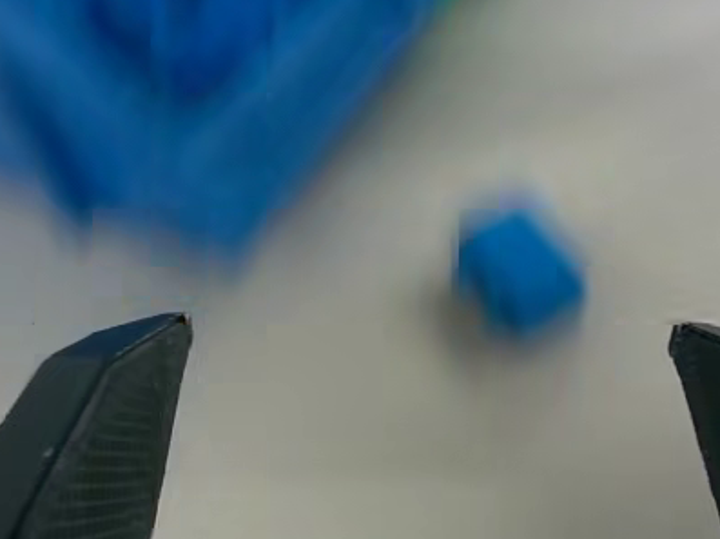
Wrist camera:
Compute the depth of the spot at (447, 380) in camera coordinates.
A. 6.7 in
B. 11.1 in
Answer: A
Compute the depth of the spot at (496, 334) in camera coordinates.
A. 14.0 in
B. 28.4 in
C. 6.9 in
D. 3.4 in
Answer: C
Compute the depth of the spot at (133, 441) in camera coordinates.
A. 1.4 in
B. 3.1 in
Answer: B
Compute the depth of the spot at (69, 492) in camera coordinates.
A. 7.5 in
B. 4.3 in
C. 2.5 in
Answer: C
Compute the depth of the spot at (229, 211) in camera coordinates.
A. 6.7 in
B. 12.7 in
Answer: A
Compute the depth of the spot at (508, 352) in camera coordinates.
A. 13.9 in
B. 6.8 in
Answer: B
